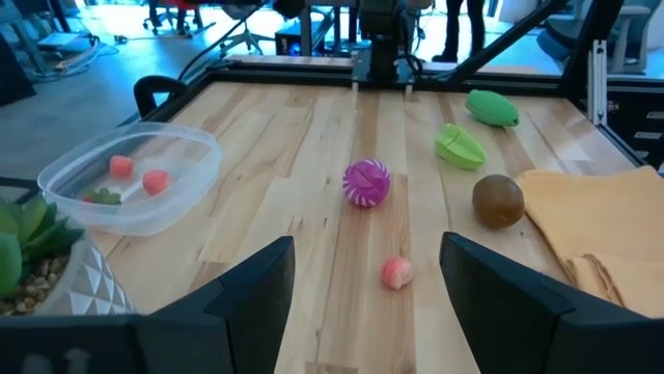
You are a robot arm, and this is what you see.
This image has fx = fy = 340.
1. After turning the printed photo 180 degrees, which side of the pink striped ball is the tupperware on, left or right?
right
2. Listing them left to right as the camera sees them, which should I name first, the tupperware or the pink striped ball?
the tupperware
